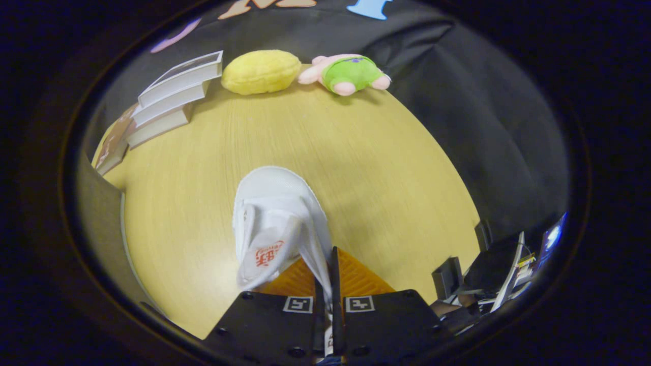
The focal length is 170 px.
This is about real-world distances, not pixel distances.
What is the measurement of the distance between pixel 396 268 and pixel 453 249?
0.447 ft

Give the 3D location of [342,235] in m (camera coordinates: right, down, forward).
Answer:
(0.017, 0.064, 0.196)

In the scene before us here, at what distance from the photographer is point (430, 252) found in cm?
20.8

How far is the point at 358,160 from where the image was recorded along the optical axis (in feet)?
0.814

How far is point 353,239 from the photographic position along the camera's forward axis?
0.197 m

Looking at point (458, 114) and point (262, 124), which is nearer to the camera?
point (262, 124)

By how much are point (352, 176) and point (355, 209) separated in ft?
0.180

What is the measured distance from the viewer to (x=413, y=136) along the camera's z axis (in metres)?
0.308

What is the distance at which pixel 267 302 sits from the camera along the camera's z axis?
0.196 ft

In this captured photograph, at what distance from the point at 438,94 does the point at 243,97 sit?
0.825 metres

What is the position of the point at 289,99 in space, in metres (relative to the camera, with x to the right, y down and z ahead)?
(-0.079, -0.207, 0.281)

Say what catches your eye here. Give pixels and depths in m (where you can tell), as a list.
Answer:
- grey wall panel (104, 229)
- tongue (264, 256)
- white shoe (277, 223)
- bench (386, 168): 0.253 m
- yellow plush (261, 71): 0.210 m

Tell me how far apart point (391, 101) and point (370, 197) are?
0.345 meters

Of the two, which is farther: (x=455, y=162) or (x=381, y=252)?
(x=455, y=162)

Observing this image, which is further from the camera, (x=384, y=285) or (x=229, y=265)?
(x=229, y=265)

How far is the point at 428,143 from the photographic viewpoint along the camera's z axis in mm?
309

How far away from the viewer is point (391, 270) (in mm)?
187

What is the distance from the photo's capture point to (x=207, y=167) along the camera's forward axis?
18.9 centimetres
